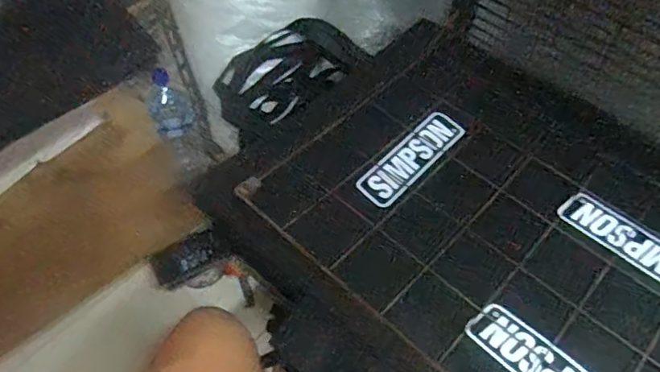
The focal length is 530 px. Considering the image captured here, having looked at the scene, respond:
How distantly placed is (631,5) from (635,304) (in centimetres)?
50.4

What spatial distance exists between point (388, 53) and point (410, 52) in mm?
58

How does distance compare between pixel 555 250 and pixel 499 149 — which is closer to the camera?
pixel 555 250

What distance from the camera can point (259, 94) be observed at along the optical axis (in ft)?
3.82

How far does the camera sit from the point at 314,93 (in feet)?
3.96

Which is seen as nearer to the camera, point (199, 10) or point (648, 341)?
point (648, 341)

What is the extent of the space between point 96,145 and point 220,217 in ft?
1.37

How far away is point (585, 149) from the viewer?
94.2cm

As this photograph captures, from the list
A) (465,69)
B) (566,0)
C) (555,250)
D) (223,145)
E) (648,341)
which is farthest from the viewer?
(223,145)

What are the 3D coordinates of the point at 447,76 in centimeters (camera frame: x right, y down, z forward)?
(24.5, -22.7, 110.4)

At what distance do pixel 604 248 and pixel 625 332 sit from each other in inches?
5.30

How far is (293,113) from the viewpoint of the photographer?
3.973ft

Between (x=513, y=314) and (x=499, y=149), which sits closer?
(x=513, y=314)

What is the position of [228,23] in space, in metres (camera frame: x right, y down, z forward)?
(-0.220, -0.350, 1.148)

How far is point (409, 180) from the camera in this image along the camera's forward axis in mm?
924

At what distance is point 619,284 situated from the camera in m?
0.80

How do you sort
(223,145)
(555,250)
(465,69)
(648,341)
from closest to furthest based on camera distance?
(648,341) < (555,250) < (465,69) < (223,145)

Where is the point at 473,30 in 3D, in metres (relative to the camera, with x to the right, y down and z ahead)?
(0.295, -0.320, 1.090)

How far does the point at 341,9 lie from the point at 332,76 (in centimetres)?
29.3

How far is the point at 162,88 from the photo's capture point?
3.538 ft

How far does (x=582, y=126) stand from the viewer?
3.137 feet

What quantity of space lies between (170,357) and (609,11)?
902 millimetres

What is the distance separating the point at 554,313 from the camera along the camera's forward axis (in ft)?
2.54
